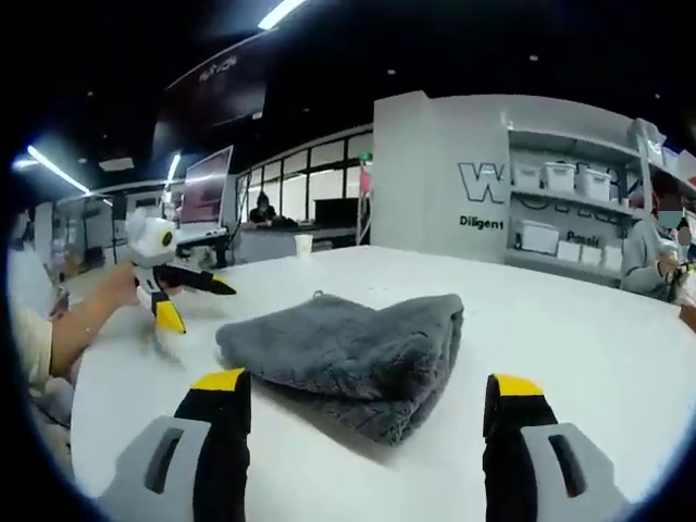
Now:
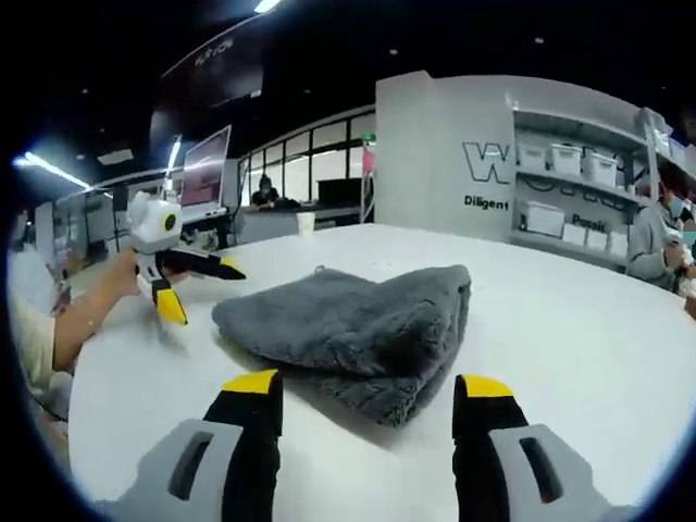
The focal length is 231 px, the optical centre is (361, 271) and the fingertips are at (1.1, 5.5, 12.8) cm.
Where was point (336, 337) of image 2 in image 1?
[338, 365]
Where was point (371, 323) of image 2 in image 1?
[368, 352]
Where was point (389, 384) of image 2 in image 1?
[386, 407]
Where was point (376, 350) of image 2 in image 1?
[374, 378]
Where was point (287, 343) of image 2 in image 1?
[291, 368]
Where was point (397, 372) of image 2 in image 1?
[393, 397]
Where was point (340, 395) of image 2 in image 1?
[341, 417]
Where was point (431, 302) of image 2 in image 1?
[423, 334]
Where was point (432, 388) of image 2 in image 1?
[424, 411]
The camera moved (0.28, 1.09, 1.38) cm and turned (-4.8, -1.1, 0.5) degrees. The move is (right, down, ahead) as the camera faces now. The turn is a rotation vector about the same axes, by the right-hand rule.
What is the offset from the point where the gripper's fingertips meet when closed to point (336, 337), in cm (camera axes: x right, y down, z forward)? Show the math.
In image 1: (338, 365)
Lens distortion: small
Corrected for the turn = (338, 365) rotated by (4.8, 1.1, -0.5) degrees = (344, 343)
Shift in x = 344 - 336 = 8 px, too small to triangulate
Estimated depth: about 15.2 cm
Right of the camera: about -1.7 cm
Down from the camera: about 4.5 cm
From the fingertips = (right, down, depth) - fingertips = (-1.7, 4.5, 15.2) - (1.1, 5.5, 12.8) = (-2.8, -1.0, 2.4) cm
Between the fingers? no
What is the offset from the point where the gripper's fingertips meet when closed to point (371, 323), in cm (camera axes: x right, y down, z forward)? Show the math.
In image 1: (368, 352)
Lens distortion: small
Corrected for the turn = (368, 352) rotated by (4.8, 1.1, -0.5) degrees = (373, 331)
Shift in y = 331 - 323 = 8 px, too small to triangulate
Estimated depth: about 16.3 cm
Right of the camera = (x - centre x) * depth / focal length = (371 - 361) * 16.3 / 231 = 0.7 cm
Down from the camera = (y - centre y) * depth / focal length = (323 - 271) * 16.3 / 231 = 3.7 cm
From the fingertips = (right, down, depth) - fingertips = (0.7, 3.7, 16.3) - (1.1, 5.5, 12.8) = (-0.4, -1.8, 3.5) cm
Between the fingers? no
